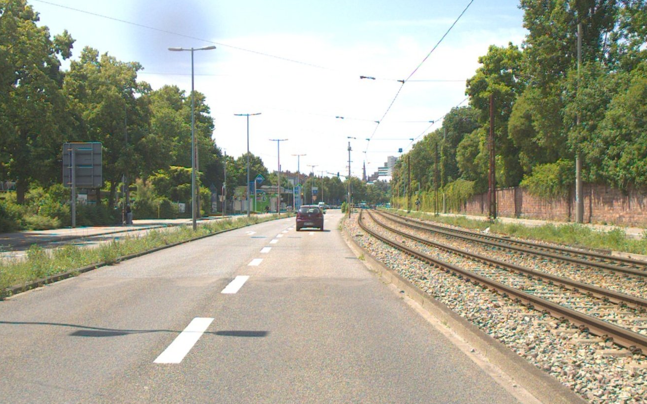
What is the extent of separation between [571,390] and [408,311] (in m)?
5.52

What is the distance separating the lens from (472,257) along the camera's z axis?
2170 cm

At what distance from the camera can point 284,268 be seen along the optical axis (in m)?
20.3

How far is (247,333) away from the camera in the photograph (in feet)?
32.1

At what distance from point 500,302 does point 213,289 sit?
562cm

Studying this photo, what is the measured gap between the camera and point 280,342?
906cm

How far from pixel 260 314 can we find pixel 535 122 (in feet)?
127

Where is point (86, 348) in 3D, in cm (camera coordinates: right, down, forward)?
(-258, 152, 868)

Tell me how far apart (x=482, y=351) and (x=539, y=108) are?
41.4 metres

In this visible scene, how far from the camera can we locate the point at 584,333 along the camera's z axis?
867cm

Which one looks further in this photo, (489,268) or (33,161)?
(33,161)

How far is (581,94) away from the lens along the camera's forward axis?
41.3 metres

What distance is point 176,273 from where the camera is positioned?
1812 centimetres

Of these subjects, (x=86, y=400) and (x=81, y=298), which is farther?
(x=81, y=298)

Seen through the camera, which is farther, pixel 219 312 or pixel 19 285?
pixel 19 285

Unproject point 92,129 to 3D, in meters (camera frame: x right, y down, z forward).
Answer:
(-20.61, -6.17, 71.18)

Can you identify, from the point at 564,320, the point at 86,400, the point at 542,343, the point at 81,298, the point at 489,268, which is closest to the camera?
the point at 86,400

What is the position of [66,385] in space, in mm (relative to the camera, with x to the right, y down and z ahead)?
(-2251, 1528, 6967)

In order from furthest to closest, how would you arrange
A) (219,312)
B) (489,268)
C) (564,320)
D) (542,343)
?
1. (489,268)
2. (219,312)
3. (564,320)
4. (542,343)

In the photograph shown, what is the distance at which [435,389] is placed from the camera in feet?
22.2

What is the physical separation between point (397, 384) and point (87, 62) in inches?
2881

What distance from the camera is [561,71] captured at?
4587 centimetres

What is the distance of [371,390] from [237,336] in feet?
10.0
